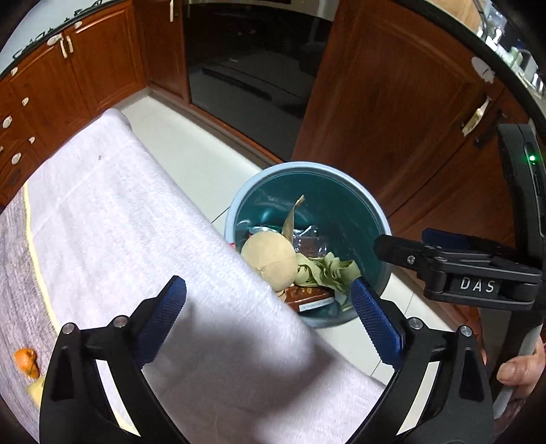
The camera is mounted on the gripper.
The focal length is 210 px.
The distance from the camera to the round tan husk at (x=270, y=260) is 31 cm.
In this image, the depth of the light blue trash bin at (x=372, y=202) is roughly 30 cm.
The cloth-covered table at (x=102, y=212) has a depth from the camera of 18 cm.
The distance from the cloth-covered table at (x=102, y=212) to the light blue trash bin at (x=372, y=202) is 36 cm.
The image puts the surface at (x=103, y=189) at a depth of 19 cm.
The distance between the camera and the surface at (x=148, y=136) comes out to 90 cm.
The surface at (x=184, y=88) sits 79 cm from the camera.
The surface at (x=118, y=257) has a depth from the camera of 16 cm.
